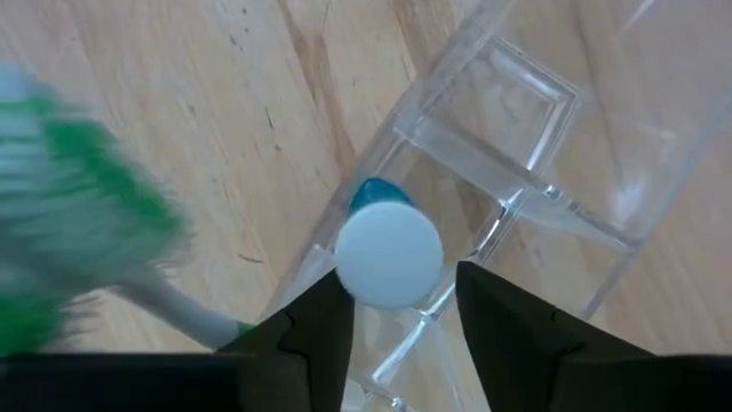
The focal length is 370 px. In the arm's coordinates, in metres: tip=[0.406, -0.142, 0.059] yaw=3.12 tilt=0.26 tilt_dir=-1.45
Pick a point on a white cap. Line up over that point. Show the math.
White cap: pixel (387, 245)
Where the gripper would land: (403, 274)
Offset right in the image ≈ -0.005 m
Offset up in the image ≈ 0.014 m
Image right, in the arm's axes = (cos(yaw), sin(yaw)) = (cos(3.12), sin(3.12)) = (-1.000, 0.022)
Image up, in the arm's axes = (-sin(yaw), cos(yaw)) = (-0.022, -1.000)
Move = offset right × image right + offset up × image up = -0.005 × (-1.000, 0.022) + 0.014 × (-0.022, -1.000) = (0.005, -0.014) m
Goal = tip + move = (0.406, -0.142) + (0.005, -0.014) = (0.411, -0.156) m
Distance to move = √(0.005² + (-0.014)²) = 0.015 m
Lined up to begin with (within 0.02 m)? 0.015 < 0.02, so yes
